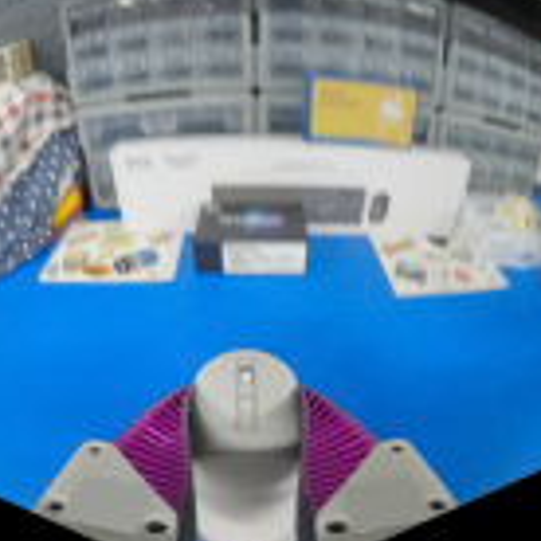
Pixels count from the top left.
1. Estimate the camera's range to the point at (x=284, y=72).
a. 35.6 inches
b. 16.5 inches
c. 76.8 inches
b.
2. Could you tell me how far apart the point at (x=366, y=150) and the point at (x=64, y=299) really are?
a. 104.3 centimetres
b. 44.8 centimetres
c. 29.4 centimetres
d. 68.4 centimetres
b.
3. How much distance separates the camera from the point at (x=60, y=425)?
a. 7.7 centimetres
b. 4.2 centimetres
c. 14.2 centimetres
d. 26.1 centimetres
d.
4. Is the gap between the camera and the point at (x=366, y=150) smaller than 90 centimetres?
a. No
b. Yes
b.
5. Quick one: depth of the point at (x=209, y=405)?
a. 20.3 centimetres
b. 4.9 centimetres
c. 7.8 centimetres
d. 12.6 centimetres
d.
